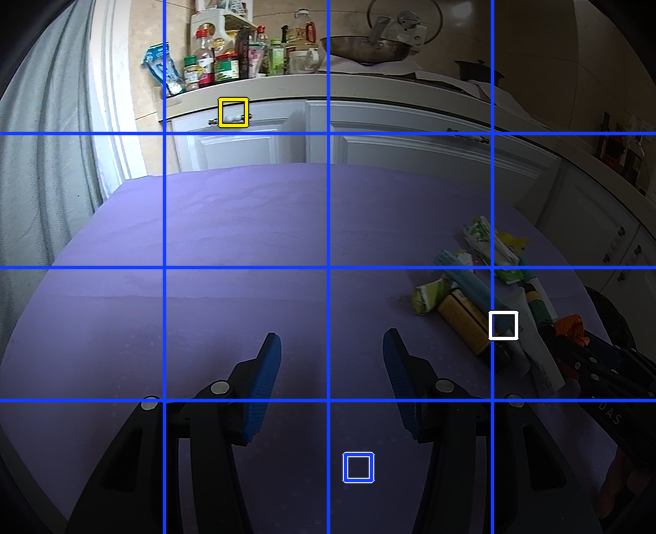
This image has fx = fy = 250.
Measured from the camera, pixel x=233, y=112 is 49 centimetres away.
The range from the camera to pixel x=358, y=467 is 11 centimetres.
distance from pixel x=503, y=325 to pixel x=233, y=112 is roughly 67 centimetres
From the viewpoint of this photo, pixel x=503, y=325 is 14 centimetres away.
